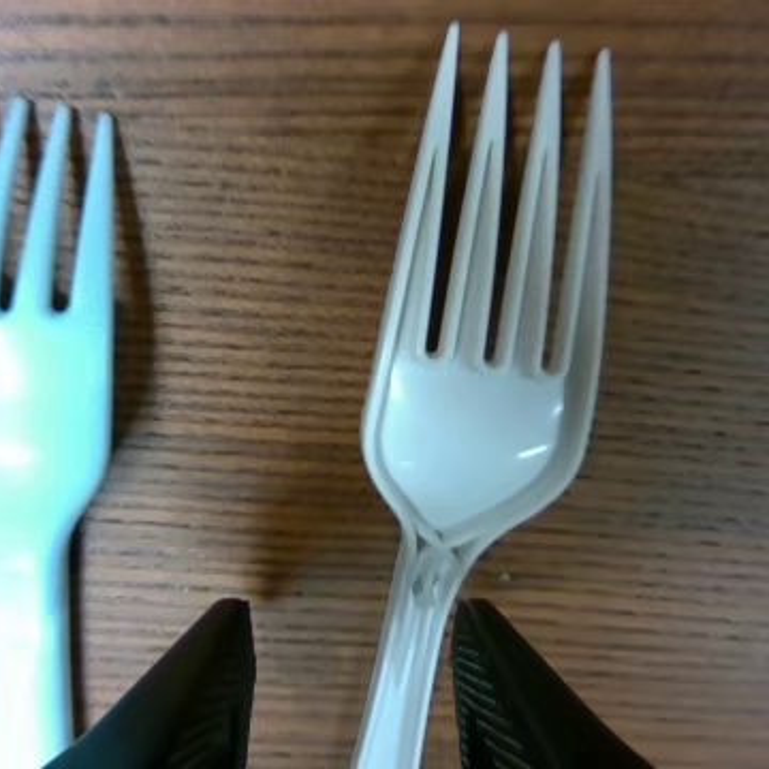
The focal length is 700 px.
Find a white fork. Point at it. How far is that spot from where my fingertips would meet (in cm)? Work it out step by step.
Where the fingertips would meet: pixel (353, 632), depth ≈ 9.5 cm
White fork: pixel (475, 419), depth ≈ 8.6 cm
Ahead = object depth - fingertip depth = 8.6 - 9.5 = -0.9 cm
Right of the fingertips ≈ 1.5 cm
Down from the fingertips ≈ -3.0 cm
Total distance = √(ahead² + right² + down²) = √((-0.9)² + 1.5² + (-3.0)²) = 3.5 cm
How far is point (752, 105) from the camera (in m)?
0.086
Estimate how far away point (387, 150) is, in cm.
8.7
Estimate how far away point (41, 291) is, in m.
0.082
